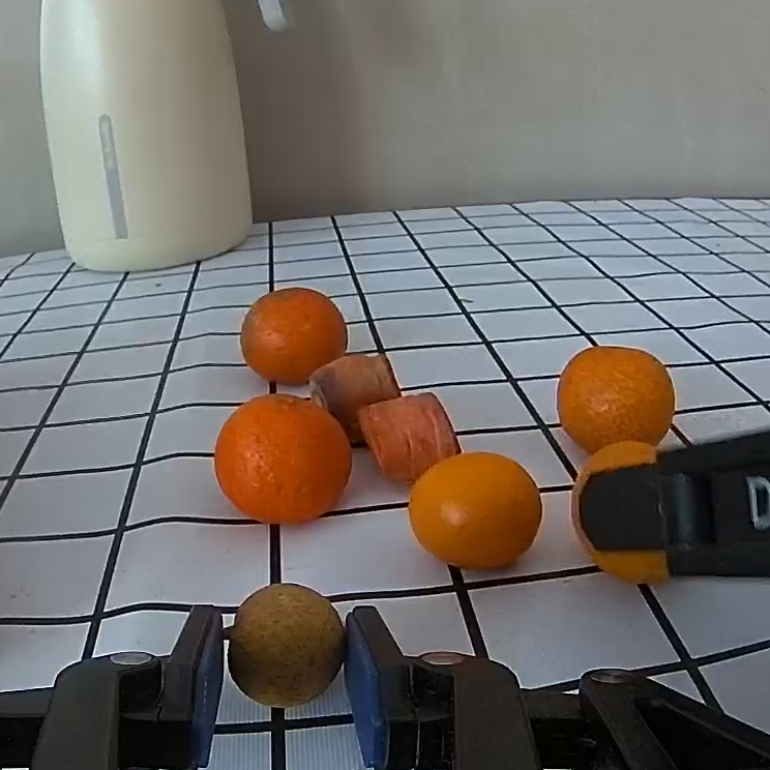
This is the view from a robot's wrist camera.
Suppose the image is a map with north at the top. Is the small brownish-yellow round fruit near x=288, y=632 north of the orange-brown fruit near x=283, y=450? -> No
If the image is revealed gradually from the bottom up, which of the orange-brown fruit near x=283, y=450 or the small brownish-yellow round fruit near x=288, y=632 appears last? -> The orange-brown fruit
Of the orange-brown fruit near x=283, y=450 and the small brownish-yellow round fruit near x=288, y=632, is the small brownish-yellow round fruit near x=288, y=632 the one that isn't nearer the camera? -> No
If a sensor reports each object's distance from the lens in meters, which reading would be lower, the small brownish-yellow round fruit near x=288, y=632 or the orange-brown fruit near x=283, y=450? -> The small brownish-yellow round fruit
